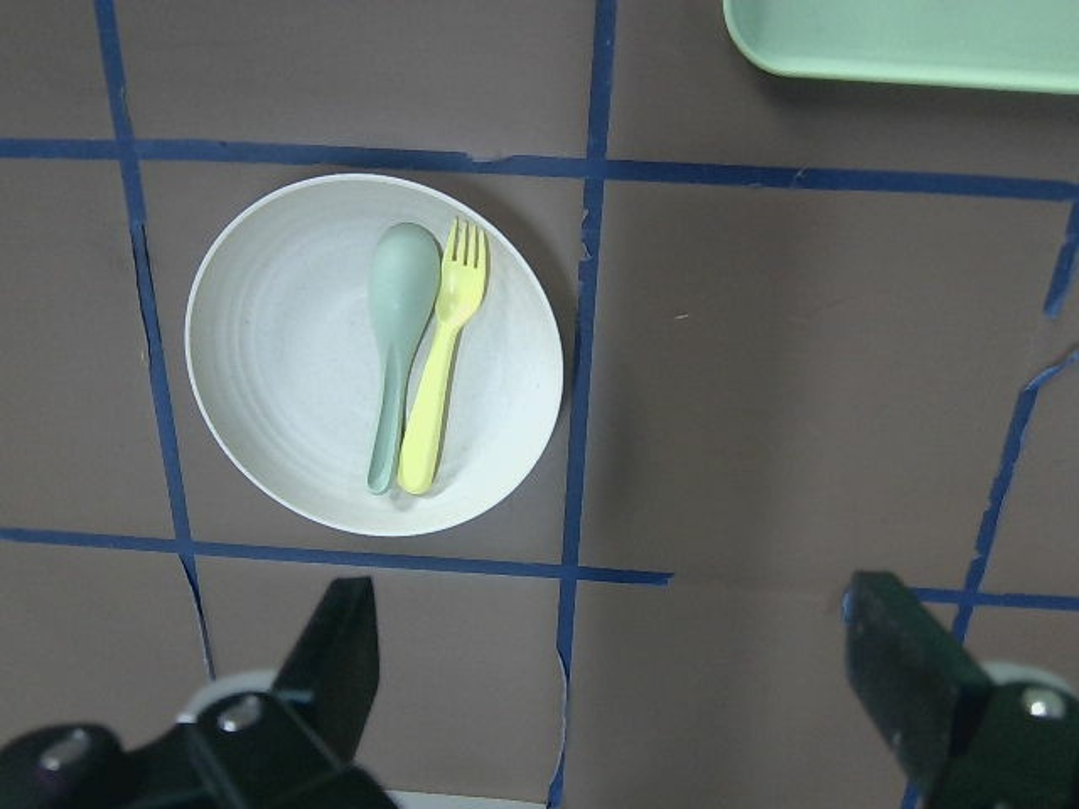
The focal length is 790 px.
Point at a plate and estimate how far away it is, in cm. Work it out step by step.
Pixel: (279, 341)
Edges: (186, 354), (562, 354)
Size in the image = 562 - 186 = 376 px
Physical size ≈ 19.6 cm
Depth = focal length × physical size / size in the image = 790 × 19.6 / 376 = 41.2 cm
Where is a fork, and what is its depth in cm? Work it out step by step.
Pixel: (462, 285)
Edges: (416, 492), (473, 227)
Size in the image = √((473 - 416)² + (492 - 227)²) = 271 px
Physical size ≈ 15.1 cm
Depth = focal length × physical size / size in the image = 790 × 15.1 / 271 = 44.0 cm
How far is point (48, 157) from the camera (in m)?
0.401
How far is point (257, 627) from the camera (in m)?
0.506
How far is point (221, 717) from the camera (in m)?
0.097
